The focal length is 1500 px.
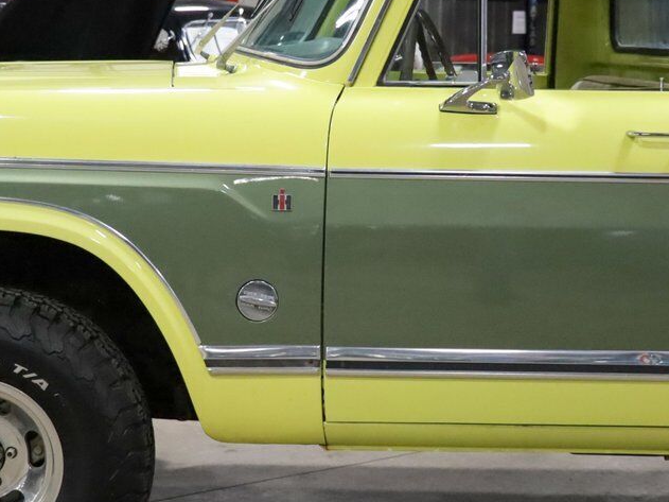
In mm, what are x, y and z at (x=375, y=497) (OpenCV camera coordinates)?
(142, 851, 5225)

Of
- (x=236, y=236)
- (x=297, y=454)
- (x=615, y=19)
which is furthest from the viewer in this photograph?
(x=297, y=454)

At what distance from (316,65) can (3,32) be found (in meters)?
4.50

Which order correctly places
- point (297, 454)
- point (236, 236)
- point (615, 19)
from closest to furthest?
point (236, 236), point (615, 19), point (297, 454)

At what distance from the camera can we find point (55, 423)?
12.6 ft

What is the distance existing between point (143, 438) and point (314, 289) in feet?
1.95

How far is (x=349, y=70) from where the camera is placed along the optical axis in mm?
3946

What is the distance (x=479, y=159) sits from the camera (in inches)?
152

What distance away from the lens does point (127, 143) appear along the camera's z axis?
3.83 m

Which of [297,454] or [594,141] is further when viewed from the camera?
[297,454]

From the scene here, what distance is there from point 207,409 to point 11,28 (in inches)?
184

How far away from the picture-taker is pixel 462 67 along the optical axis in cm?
489

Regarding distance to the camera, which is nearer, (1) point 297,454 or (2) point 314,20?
(2) point 314,20

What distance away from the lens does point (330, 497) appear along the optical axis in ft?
17.1

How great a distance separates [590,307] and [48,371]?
4.58 feet

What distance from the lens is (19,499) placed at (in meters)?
3.99

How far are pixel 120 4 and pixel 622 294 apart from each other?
4761 mm

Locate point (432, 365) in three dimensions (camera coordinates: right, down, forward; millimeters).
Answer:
(250, 295, 3892)

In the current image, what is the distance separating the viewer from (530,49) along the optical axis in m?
5.10

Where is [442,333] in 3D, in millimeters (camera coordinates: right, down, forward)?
(277, 212, 3882)

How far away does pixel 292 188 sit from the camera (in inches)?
150

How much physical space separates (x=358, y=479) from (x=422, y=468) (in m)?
0.29

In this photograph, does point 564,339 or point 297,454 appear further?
point 297,454
